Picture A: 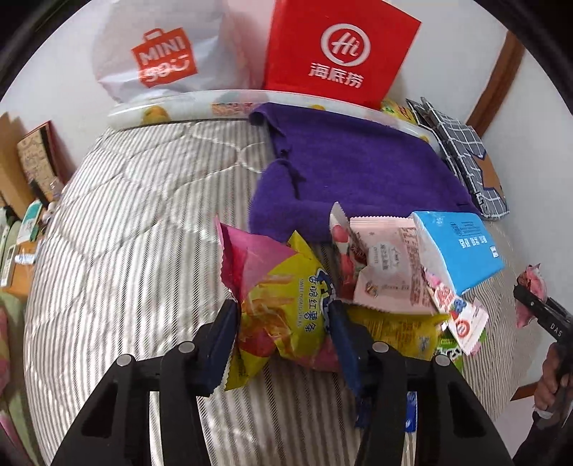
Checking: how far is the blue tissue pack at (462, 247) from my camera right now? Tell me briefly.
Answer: About 15.7cm.
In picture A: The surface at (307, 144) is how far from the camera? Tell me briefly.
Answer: 27.8cm or so.
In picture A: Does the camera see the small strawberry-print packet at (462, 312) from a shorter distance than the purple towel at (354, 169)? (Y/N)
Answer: Y
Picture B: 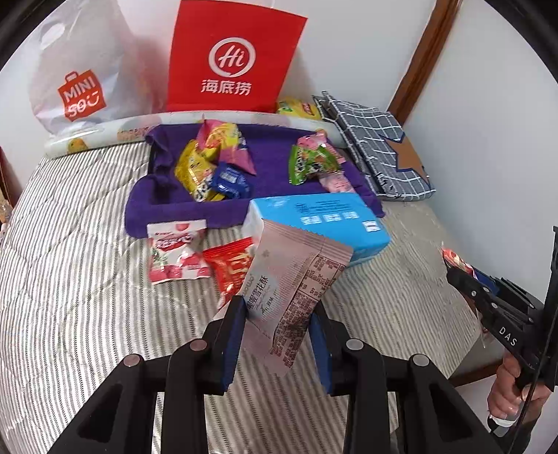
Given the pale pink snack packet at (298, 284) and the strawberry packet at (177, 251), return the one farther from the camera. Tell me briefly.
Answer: My answer is the strawberry packet.
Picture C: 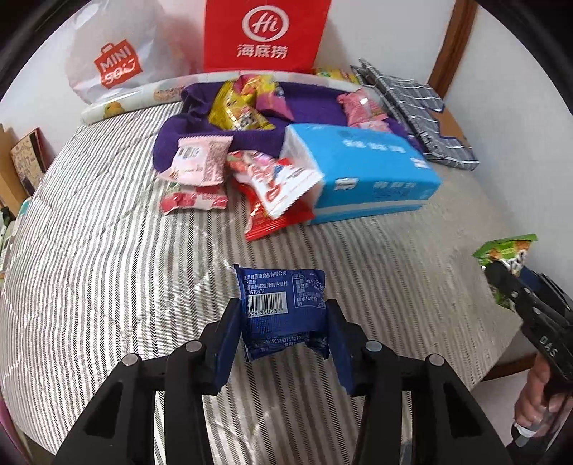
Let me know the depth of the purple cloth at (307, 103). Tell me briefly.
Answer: Looks like 33.2cm.
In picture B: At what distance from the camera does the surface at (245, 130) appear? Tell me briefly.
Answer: The camera is 38.9cm from the surface at (245, 130).
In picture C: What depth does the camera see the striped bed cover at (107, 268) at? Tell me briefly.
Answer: The depth is 14.1cm.
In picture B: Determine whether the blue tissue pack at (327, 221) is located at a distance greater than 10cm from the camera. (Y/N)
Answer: Y
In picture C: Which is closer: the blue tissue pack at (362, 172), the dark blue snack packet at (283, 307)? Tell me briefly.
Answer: Closer: the dark blue snack packet
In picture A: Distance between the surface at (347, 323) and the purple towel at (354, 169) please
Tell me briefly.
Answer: Estimated: 23.8cm.
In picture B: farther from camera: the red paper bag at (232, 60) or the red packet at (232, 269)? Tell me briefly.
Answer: the red paper bag
